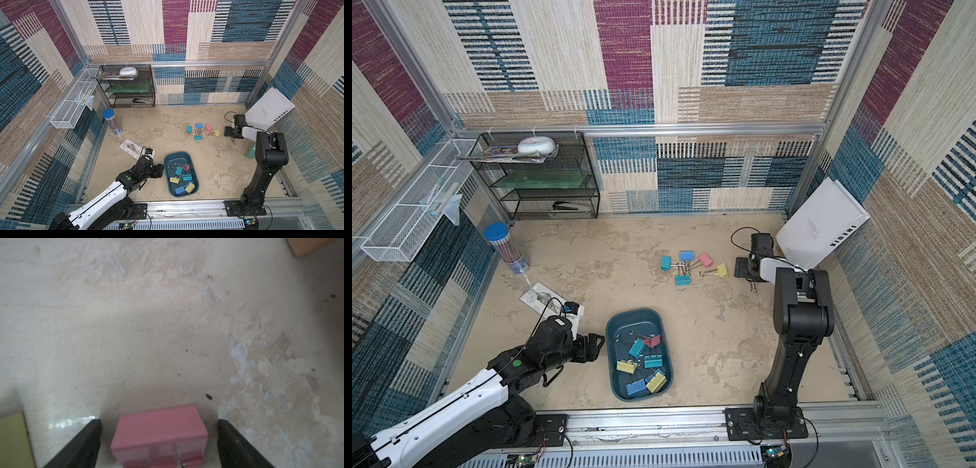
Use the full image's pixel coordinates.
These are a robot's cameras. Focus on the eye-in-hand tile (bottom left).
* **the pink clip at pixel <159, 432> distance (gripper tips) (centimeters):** 1.4
